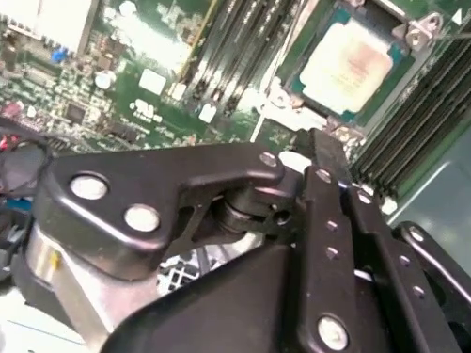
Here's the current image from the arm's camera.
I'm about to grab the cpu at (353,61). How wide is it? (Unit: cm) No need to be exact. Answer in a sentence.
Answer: To grasp the cpu at (353,61), the gripper must open about 4 centimeters.
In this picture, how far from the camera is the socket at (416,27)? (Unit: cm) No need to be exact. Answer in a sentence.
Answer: The socket at (416,27) lies at roughly 21 centimeters from the camera.
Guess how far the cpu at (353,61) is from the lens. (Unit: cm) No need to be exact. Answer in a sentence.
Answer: Along the camera's viewing axis, the cpu at (353,61) is 21 centimeters out.
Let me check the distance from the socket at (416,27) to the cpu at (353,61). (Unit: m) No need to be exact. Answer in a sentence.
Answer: In the real scene, the socket at (416,27) and the cpu at (353,61) are separated by 0.04 meters, point to point.
